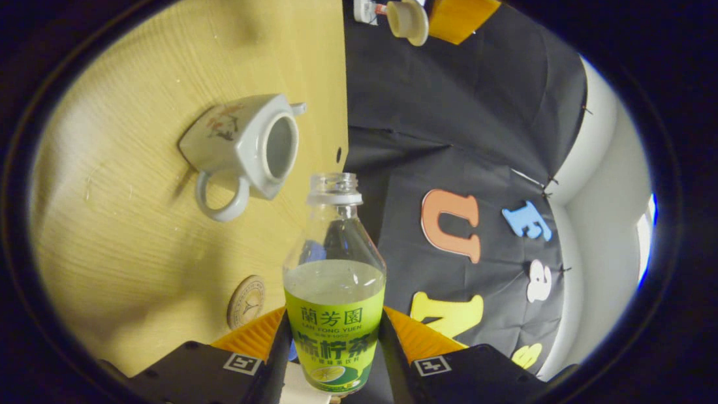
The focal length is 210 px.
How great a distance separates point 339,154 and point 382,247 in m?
0.410

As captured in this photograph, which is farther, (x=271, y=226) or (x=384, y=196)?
(x=384, y=196)

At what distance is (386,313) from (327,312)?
4.9cm

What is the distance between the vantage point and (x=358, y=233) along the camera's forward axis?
0.108m

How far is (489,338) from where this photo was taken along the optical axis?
51.8 centimetres

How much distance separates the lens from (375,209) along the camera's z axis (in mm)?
763

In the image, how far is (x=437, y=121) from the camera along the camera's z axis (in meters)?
0.925

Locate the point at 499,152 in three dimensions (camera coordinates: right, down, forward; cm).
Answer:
(82.8, -34.3, 99.5)

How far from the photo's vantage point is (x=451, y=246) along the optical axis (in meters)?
0.729

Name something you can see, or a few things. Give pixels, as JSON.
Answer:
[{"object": "coaster", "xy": [246, 301]}, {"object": "water bottle", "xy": [334, 284]}, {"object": "teapot lid", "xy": [408, 19]}]

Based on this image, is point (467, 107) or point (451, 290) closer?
point (451, 290)

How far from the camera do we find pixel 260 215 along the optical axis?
0.267 metres

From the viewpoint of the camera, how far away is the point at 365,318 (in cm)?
9.3

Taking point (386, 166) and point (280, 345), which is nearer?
point (280, 345)

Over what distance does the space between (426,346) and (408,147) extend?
101.8 cm

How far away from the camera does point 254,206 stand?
249 millimetres

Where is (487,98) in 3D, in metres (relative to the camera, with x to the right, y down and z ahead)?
(0.684, -0.628, 0.815)

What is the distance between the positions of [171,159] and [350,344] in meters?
0.189
